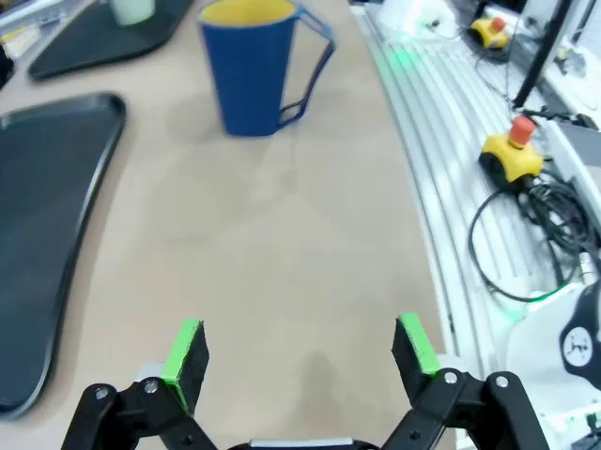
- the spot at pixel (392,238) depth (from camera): 26 centimetres
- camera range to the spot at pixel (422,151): 50 centimetres
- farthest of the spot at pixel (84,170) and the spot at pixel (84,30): the spot at pixel (84,30)
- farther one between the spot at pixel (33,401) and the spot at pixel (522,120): the spot at pixel (522,120)
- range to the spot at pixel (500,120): 58 centimetres
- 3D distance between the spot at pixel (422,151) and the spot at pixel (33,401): 57 centimetres
